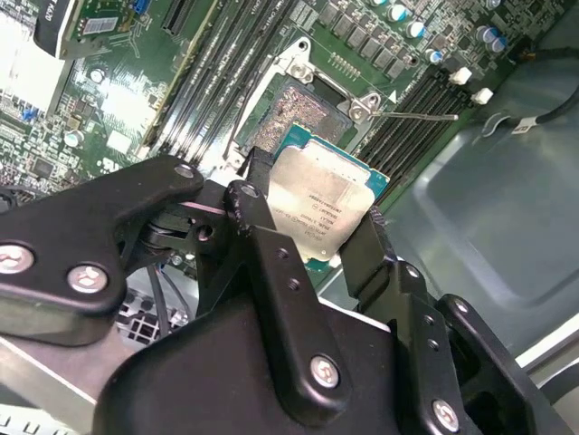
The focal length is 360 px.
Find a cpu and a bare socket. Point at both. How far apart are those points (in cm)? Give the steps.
Cpu: pixel (321, 204), depth ~ 14.6 cm
Bare socket: pixel (303, 112), depth ~ 23.1 cm
Offset across the image ~ 6.1 cm
Depth offset = 23.1 - 14.6 = 8.5 cm
Straight-line distance = sqrt(offset across the image**2 + depth offset**2) = sqrt(6.1**2 + 8.5**2) = 10.5 cm
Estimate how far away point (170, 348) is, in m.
0.063
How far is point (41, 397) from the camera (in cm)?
6.1
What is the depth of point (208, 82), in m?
0.221
